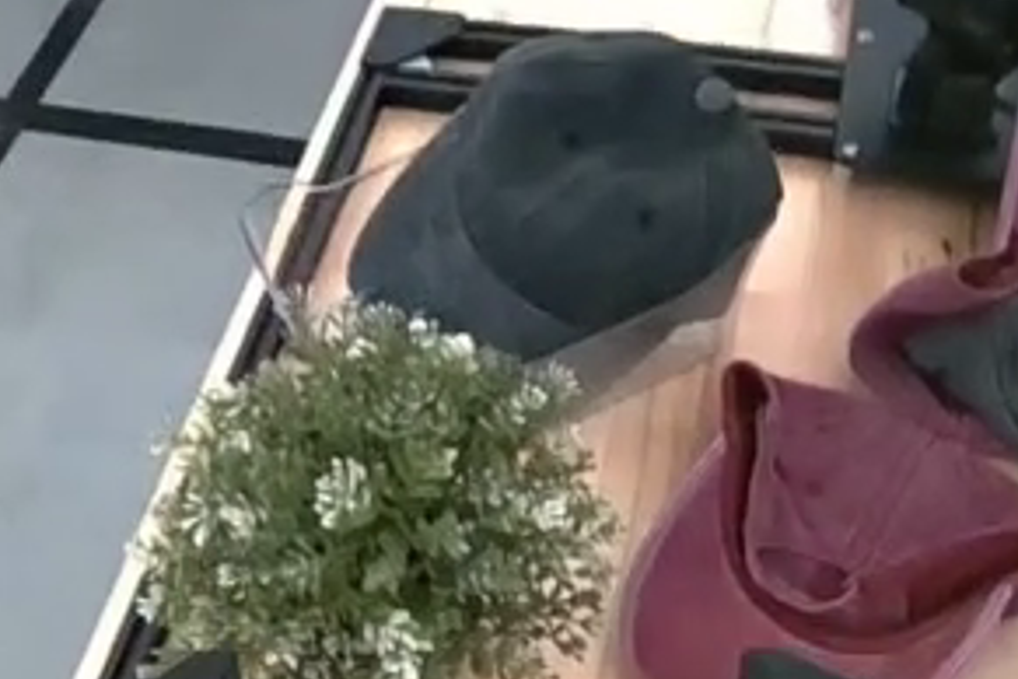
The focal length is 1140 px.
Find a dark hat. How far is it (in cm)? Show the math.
Location: (568, 187)
Endpoints: (449, 119), (716, 305)
Span in pixels = √((716 - 449)² + (305 - 119)²) = 325 px
Real span ≈ 17.8 cm
Depth = focal length · real span / span in pixels = 1140 · 17.8 / 325 = 62.4 cm
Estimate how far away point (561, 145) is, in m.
0.58
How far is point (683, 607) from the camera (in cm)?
55.9
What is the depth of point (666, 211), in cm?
56.0
